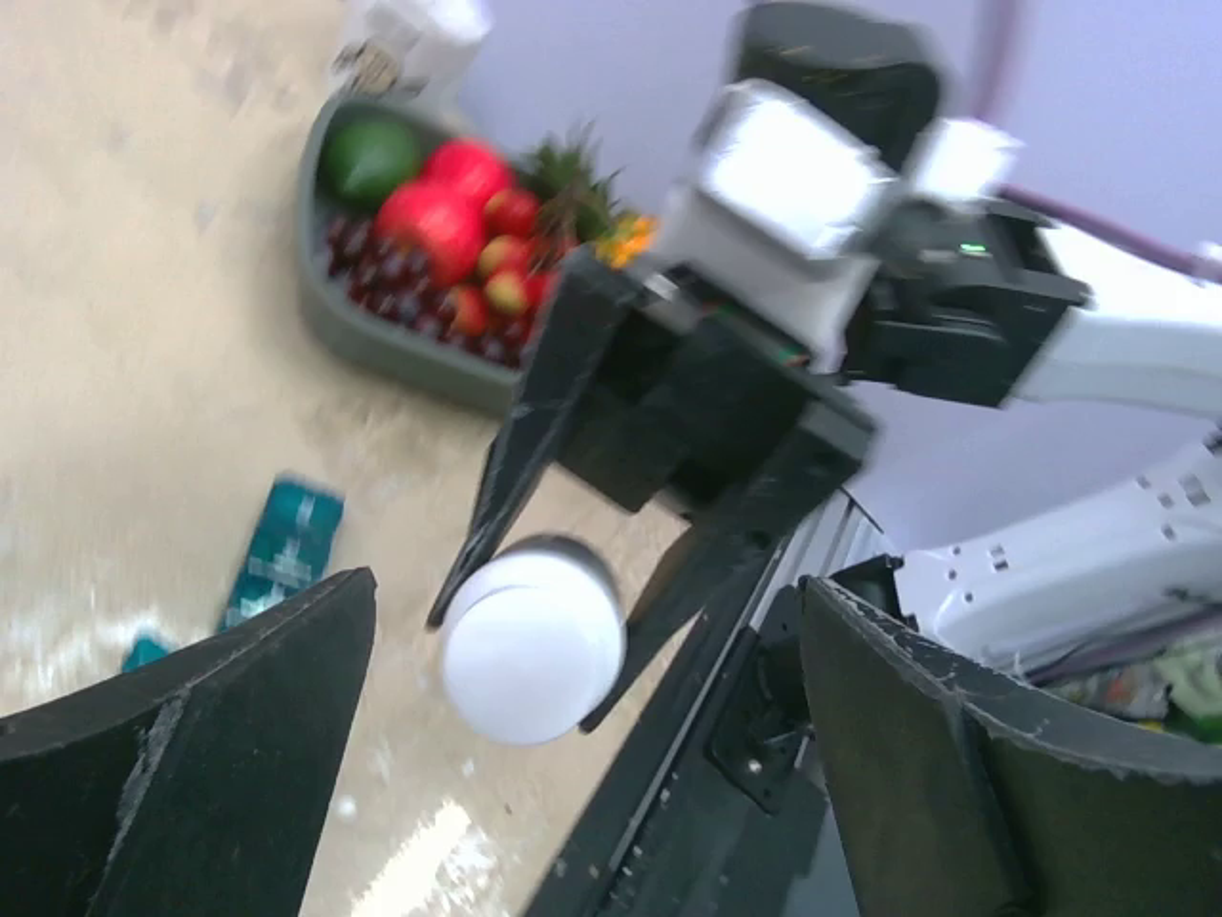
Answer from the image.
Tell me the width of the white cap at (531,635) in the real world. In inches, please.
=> 2.0 in
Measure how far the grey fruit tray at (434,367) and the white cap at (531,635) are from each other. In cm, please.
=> 34.3 cm
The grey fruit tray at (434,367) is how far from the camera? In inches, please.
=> 19.3 in
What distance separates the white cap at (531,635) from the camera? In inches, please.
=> 7.1 in
